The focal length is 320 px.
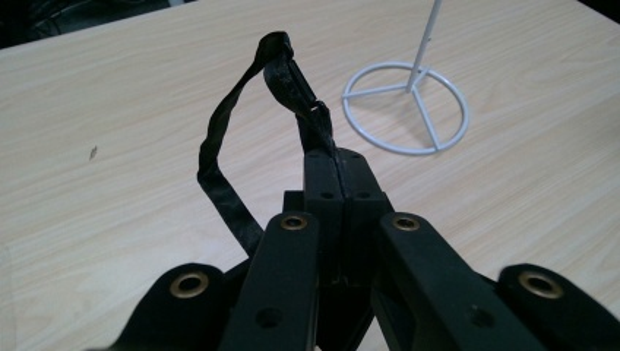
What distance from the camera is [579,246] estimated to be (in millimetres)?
276

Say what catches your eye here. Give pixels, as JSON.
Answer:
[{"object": "black strap", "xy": [220, 138]}]

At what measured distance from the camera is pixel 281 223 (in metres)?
0.077

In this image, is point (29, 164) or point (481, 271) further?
point (29, 164)

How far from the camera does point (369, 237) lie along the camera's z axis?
8.6 centimetres

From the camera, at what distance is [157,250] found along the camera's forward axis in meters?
0.264

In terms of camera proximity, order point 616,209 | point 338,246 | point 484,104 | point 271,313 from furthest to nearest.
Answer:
point 484,104, point 616,209, point 338,246, point 271,313

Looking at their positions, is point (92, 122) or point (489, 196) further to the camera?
point (92, 122)

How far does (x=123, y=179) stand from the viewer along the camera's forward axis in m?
0.301

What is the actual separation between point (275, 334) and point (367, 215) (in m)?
0.045

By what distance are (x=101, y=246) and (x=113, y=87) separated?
7.79 inches

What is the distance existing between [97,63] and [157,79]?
84 millimetres

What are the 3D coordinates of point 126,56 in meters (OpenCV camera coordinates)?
(-0.230, -0.150, 0.395)

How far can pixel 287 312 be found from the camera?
0.168ft

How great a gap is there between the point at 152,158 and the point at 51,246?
0.359 ft

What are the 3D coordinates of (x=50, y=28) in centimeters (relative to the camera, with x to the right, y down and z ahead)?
(-114.7, -65.1, 139.2)

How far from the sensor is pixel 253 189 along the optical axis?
0.977 ft

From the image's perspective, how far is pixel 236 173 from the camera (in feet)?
1.008
